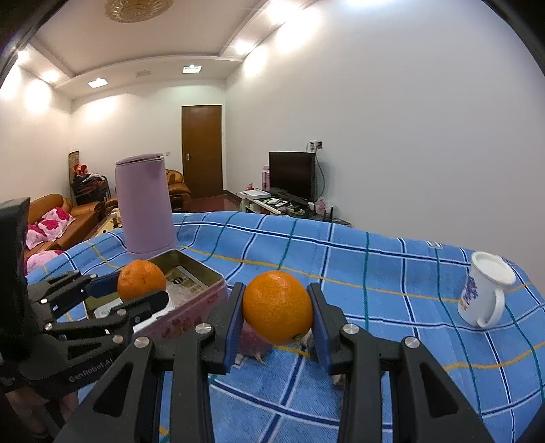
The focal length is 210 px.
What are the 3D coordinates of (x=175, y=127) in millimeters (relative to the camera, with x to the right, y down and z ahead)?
(-2039, -2192, 3516)

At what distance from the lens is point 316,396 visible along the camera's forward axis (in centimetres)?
15.8

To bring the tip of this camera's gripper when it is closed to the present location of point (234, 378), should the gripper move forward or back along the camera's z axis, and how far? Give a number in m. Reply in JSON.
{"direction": "forward", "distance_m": 0.050}

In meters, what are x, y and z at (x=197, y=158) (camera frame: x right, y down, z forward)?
(-1.630, -1.601, 3.975)

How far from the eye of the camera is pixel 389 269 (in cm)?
33.9

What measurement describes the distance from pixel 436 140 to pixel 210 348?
139.0 centimetres

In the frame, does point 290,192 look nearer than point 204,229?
No

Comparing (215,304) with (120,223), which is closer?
(215,304)

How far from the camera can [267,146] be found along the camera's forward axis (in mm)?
2561

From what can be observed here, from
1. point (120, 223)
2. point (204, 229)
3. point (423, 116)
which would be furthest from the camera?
point (120, 223)

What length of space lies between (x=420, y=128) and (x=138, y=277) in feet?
4.760

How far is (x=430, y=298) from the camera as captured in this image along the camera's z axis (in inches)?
10.97

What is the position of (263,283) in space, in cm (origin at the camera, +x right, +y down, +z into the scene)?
(-0.6, 2.3, 10.0)

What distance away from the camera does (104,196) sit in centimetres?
280.1

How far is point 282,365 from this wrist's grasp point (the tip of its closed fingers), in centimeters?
12.6

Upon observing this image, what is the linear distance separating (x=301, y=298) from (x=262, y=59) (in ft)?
10.959

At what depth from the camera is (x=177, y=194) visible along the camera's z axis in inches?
126.01

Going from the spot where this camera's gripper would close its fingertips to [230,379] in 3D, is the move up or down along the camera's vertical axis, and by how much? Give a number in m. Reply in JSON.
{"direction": "down", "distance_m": 0.114}

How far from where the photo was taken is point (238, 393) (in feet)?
0.525

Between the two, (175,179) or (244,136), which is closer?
(244,136)

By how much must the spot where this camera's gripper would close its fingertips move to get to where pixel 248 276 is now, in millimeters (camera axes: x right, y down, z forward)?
(-48, 37, 233)

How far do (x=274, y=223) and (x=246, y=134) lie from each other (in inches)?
122.09

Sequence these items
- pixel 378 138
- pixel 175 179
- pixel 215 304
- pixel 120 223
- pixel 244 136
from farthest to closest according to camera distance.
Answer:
1. pixel 175 179
2. pixel 244 136
3. pixel 120 223
4. pixel 378 138
5. pixel 215 304

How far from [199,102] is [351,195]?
385.9cm

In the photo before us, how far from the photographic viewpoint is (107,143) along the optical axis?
9.359 feet

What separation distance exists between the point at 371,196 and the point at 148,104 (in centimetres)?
434.6

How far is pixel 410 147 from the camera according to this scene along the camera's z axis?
3.400 feet
